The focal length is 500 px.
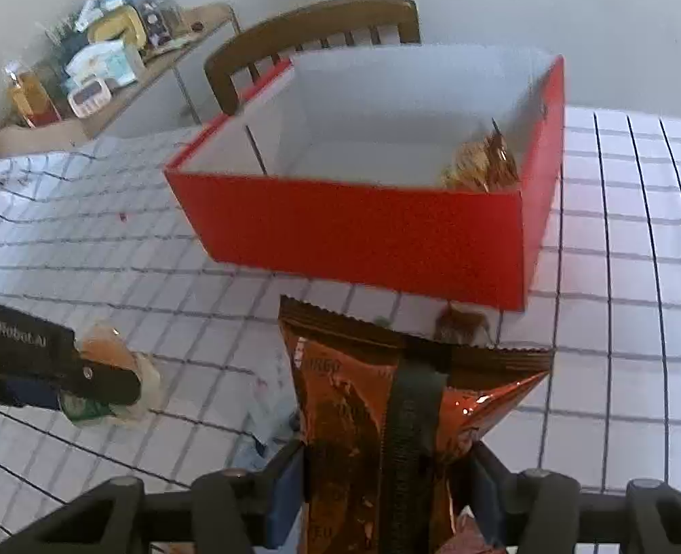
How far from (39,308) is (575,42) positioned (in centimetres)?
116.0

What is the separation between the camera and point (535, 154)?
29.0 cm

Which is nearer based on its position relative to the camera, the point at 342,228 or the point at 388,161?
the point at 342,228

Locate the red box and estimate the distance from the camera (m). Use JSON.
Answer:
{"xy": [371, 237], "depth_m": 0.330}

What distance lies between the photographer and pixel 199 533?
0.07 metres

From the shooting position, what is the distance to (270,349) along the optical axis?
0.36 metres

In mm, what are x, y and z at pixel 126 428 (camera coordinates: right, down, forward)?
(-165, 110, 348)

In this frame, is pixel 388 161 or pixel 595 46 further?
pixel 595 46

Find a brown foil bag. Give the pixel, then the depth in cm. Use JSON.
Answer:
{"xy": [398, 428], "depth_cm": 11.8}

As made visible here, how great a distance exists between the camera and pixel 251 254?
0.42 metres

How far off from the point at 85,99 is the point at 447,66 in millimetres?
718

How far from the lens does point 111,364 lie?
8.01 inches

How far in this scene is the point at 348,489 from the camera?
0.12 metres

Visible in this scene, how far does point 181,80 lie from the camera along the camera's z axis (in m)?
0.99

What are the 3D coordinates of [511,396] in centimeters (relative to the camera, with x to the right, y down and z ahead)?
(4.2, 2.9, 11.8)

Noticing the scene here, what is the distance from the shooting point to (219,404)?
1.121ft

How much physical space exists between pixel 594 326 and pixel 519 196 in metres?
0.12

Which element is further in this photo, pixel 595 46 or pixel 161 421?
pixel 595 46

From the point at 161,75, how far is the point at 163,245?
1.980ft
